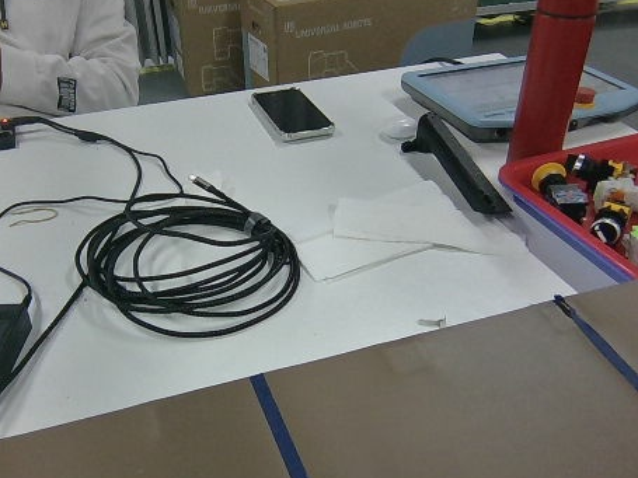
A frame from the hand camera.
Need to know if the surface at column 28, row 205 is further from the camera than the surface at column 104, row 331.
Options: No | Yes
Yes
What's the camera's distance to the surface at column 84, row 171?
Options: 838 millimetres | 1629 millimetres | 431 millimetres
838 millimetres
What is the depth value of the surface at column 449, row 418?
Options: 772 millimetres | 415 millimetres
415 millimetres
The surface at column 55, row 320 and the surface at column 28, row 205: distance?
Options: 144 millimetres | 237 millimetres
237 millimetres
